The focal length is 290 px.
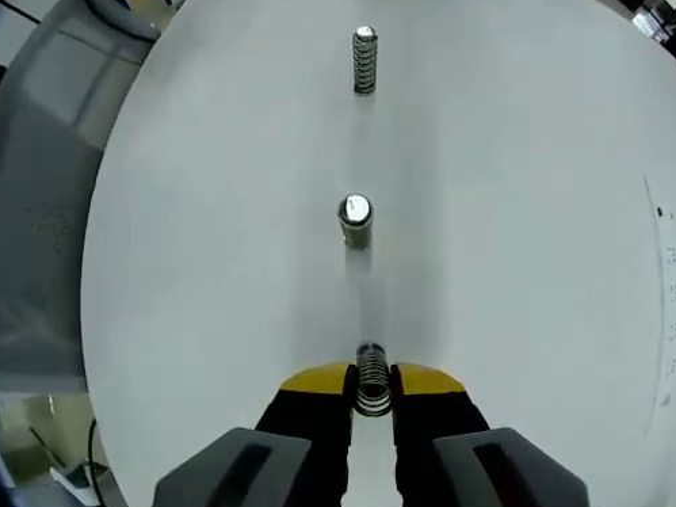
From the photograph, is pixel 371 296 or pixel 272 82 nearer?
pixel 371 296

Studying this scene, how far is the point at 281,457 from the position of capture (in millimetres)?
53

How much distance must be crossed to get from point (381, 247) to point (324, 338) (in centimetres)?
6.5

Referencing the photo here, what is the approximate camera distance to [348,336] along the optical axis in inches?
6.55

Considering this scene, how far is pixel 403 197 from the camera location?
177 millimetres

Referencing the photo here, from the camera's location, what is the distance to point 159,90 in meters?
0.216

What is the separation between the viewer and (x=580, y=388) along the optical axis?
0.470 feet

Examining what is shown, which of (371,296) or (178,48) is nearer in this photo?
(371,296)

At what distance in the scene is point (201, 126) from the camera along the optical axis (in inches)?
7.88

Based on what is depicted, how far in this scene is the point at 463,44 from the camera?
0.646 feet

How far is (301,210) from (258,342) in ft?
0.288

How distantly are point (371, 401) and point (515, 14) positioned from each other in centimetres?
41.3

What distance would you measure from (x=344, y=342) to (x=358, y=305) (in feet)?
0.078

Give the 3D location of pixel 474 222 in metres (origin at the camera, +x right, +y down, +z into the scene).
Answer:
(0.089, -0.019, 0.171)

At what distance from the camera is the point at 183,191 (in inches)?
7.53

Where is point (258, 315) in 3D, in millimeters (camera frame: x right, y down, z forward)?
(-50, 39, 173)
